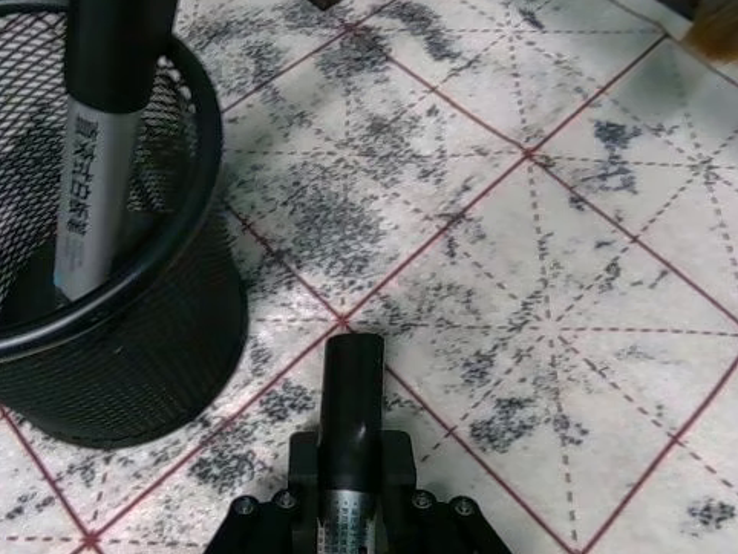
What's the distance from my viewpoint to the marker seen at x=354, y=383?
A: 463mm
B: 270mm
C: 158mm
Answer:
C
Is the spot at pixel x=35, y=496 more in the foreground than the spot at pixel x=343, y=233?
A: No
B: Yes
Answer:
B
Along the viewing direction, how far away is the spot at pixel x=642, y=544?
A: 131mm
B: 184mm
Answer:
B
Tell me how far it is between the marker seen at x=354, y=383 and the spot at pixel x=642, y=544.
A: 64mm
B: 101mm
Answer:
B
Give me the direct distance from the spot at pixel x=109, y=25 to the spot at pixel x=169, y=387.
A: 43mm
B: 91mm
Answer:
B
